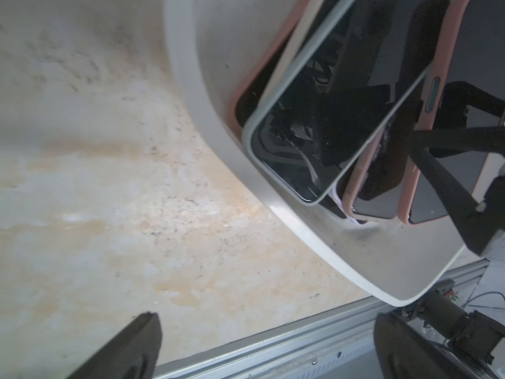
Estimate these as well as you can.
**Question:** What vertical correction in the tool frame aligns the tool tip with the pink phone near (492, 54)?
1. 3.7 inches up
2. 3.7 inches down
**Answer:** 1.

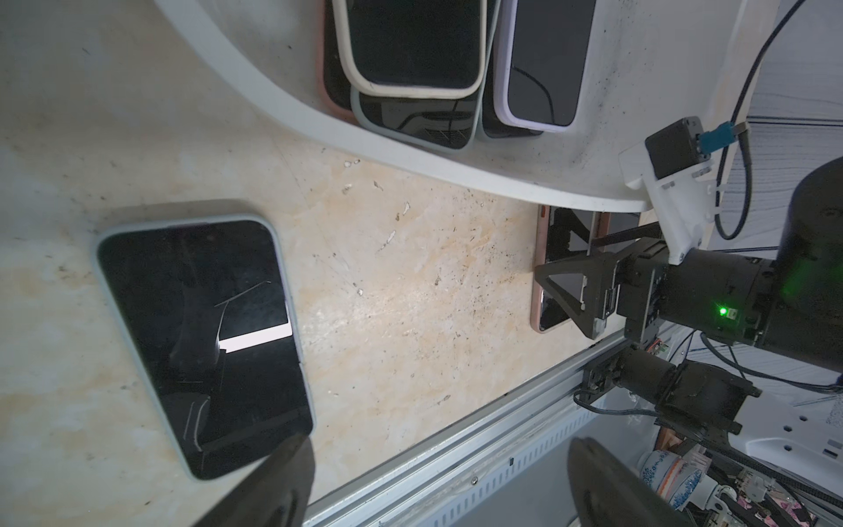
**Question:** What vertical correction in the tool frame aligns the tool tip with the white storage box near (629, 81)?
1. 4.5 inches up
2. 4.5 inches down
**Answer:** 1.

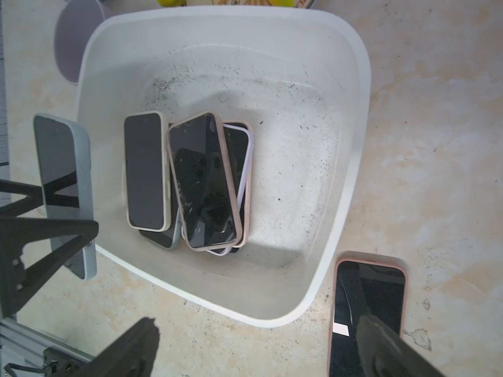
**Question:** What vertical correction in the tool frame aligns the tool tip with the storage box near (337, 97)?
1. 3.0 inches down
2. 3.0 inches up
**Answer:** 2.

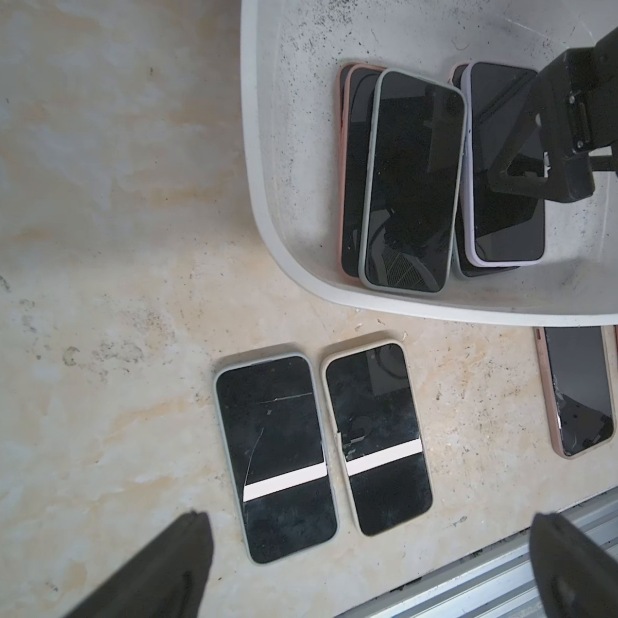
**Question:** What vertical correction in the tool frame aligns the tool tip with the grey-green-cased phone near (410, 183)?
1. 2.4 inches down
2. 2.4 inches up
**Answer:** 2.

